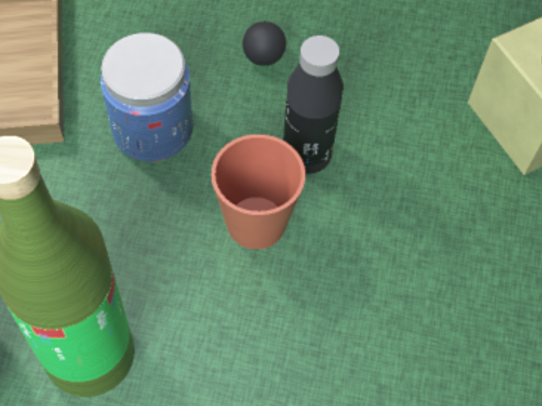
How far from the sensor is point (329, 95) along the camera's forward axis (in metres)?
0.730

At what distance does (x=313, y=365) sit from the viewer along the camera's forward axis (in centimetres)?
73.5

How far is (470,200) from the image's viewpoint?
81.6 cm

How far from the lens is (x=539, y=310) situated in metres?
0.766

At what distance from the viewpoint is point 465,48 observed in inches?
35.49

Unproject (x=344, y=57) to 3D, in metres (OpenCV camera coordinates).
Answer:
(0.072, -0.144, 0.892)

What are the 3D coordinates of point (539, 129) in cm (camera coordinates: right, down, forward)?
(22.8, -6.2, 77.7)

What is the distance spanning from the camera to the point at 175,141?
80.7 cm

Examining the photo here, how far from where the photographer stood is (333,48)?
27.91 inches

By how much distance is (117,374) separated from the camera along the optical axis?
70.3cm
